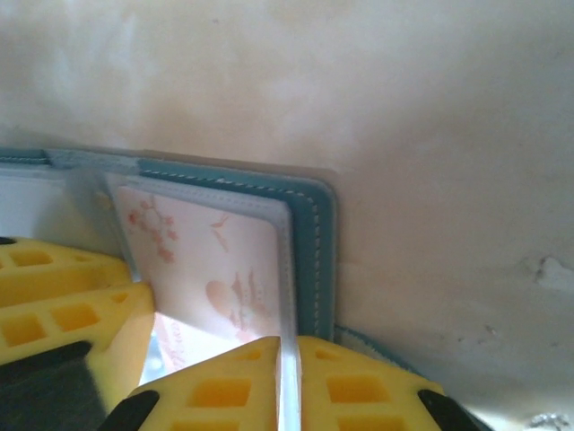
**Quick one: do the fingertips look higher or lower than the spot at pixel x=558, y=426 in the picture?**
Higher.

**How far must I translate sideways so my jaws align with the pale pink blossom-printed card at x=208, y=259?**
Left: 0.022 m.

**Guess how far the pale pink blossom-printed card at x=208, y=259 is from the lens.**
0.096 m.

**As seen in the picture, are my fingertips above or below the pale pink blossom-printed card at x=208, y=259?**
Below.

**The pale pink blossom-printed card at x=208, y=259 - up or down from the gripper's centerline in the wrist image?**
Up.

